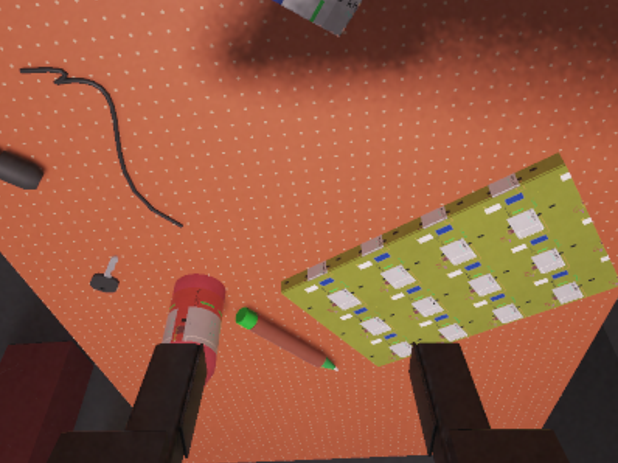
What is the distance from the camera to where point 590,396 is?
158.1cm

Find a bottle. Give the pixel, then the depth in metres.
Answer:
[196, 316], 0.417 metres

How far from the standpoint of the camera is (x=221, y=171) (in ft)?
1.183

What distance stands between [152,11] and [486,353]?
18.33 inches

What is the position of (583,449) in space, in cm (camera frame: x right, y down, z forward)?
(80.5, 64.1, 148.0)

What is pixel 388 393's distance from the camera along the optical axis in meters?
0.622

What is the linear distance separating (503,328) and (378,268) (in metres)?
0.182

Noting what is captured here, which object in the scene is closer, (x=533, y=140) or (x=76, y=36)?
(x=76, y=36)

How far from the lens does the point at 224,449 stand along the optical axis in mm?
758

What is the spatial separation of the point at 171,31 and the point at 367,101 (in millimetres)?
123

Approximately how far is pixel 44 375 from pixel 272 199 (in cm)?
169.1

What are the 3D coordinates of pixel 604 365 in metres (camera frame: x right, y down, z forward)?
(0.966, 0.438, 1.644)

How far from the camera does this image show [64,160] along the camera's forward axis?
35.3 centimetres

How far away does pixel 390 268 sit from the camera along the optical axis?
1.378 feet

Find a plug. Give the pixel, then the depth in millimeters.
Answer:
(8, 167), 337 millimeters

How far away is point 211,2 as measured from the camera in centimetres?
27.3

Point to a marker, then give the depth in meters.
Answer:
[283,337], 0.499 meters

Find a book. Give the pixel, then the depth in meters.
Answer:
(461, 268), 0.420 meters

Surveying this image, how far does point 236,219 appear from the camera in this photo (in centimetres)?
39.7

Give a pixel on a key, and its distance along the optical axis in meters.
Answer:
(106, 278), 0.447 meters
